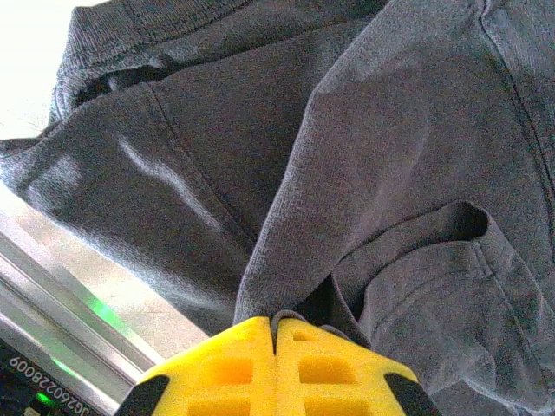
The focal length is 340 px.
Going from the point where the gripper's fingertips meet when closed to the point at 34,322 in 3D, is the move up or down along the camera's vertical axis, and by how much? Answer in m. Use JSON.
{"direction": "down", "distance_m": 0.023}

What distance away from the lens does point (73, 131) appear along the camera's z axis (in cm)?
12.4

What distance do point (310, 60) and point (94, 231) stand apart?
4.51 inches

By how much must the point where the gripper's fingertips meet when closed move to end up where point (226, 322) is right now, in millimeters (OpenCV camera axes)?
(-24, 22, 77)

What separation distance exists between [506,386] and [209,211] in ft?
0.64

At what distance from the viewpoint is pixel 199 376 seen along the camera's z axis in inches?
2.57

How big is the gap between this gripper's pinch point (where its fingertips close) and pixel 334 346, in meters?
0.02

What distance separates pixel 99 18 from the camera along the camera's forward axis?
0.417 feet

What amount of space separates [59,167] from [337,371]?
11.9 centimetres

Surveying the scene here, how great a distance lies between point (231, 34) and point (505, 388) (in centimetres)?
23.7

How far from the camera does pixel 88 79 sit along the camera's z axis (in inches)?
5.02

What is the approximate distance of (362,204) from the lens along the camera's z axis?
131 mm

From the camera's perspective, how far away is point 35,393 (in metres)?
0.16

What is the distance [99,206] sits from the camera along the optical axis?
0.13 meters

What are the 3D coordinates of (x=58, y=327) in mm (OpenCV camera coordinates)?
(-116, 64, 182)

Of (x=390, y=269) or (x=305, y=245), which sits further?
(x=390, y=269)

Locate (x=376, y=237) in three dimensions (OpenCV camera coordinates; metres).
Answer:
(0.049, 0.013, 0.160)

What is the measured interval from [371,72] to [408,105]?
0.086 ft

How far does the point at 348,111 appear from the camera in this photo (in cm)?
12.9

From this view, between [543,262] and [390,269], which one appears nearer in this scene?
[390,269]

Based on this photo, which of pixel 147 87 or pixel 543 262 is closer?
pixel 147 87

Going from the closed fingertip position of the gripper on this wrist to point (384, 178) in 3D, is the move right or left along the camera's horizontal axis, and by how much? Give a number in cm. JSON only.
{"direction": "right", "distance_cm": 4.6}

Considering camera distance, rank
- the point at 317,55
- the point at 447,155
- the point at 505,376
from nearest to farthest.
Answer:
the point at 317,55, the point at 447,155, the point at 505,376

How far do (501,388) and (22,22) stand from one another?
0.977ft

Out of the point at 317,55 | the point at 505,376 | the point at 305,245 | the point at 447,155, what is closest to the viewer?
the point at 305,245

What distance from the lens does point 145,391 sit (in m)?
0.06

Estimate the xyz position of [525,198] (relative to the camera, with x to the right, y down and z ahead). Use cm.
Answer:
(13.8, -0.6, 18.3)
